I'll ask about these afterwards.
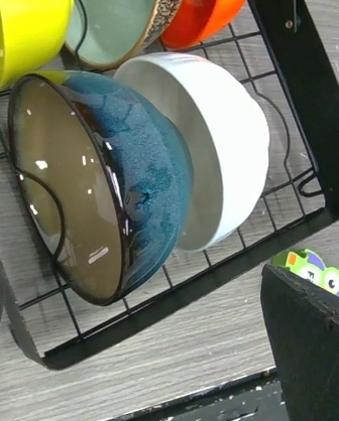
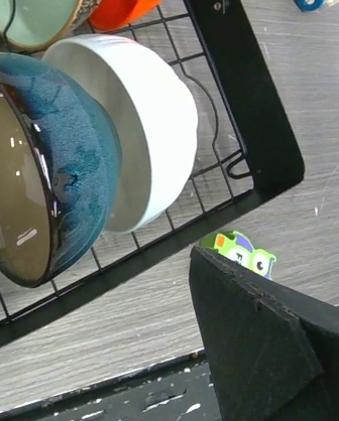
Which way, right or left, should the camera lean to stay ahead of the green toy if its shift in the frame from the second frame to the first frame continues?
Right.

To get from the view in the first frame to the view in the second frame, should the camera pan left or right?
Right.

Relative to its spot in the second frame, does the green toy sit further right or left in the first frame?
Right.

